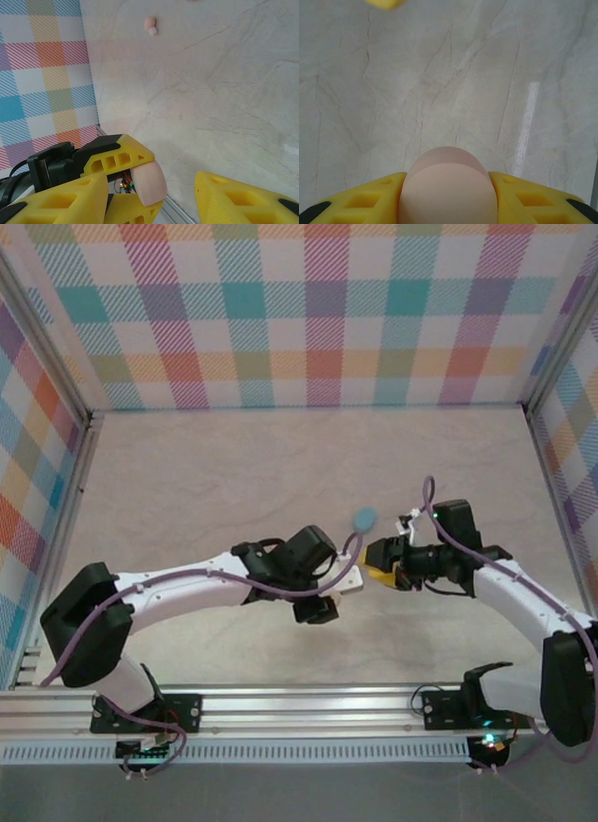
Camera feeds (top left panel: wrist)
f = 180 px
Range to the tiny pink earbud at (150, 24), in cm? 25.7 cm.
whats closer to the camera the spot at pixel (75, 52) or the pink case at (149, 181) Looks like the pink case at (149, 181).
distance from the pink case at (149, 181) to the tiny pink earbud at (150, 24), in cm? Roughly 20.9 cm in a straight line.
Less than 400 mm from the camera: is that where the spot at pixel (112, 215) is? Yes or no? yes
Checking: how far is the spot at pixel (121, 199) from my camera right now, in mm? Roughly 194 mm from the viewpoint.
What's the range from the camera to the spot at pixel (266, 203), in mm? 61 mm.
